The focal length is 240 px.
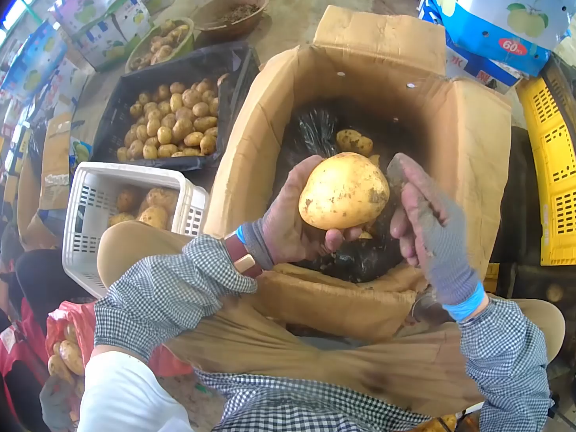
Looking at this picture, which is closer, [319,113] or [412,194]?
[412,194]

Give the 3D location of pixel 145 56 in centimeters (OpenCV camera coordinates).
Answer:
(-66.6, -68.3, 76.3)

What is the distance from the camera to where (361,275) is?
47.4 centimetres

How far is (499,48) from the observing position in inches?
11.81

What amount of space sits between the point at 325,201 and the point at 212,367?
338 mm

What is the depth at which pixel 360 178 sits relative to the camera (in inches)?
8.78

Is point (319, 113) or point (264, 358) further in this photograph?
point (319, 113)

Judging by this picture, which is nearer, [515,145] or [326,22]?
[326,22]

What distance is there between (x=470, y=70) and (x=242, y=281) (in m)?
0.73

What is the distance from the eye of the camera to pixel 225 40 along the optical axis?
2.881 ft

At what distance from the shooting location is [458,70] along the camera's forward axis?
1.466 feet

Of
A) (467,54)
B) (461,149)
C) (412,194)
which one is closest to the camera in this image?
(412,194)

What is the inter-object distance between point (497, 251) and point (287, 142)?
0.65 metres

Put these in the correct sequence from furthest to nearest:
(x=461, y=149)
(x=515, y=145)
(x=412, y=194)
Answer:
(x=515, y=145) > (x=461, y=149) > (x=412, y=194)

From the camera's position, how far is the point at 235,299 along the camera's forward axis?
0.39 m

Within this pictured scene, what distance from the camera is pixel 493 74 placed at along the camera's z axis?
0.39 meters

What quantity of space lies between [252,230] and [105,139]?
826 millimetres

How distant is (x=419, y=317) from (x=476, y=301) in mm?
402

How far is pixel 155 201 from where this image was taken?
621mm

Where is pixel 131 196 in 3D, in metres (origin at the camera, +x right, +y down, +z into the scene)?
(-0.553, -0.063, 0.719)

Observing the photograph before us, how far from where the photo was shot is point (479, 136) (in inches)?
12.40

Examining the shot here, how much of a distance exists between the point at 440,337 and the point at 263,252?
287mm

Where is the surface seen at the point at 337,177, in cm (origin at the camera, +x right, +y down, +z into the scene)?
(4.9, -3.9, 23.4)
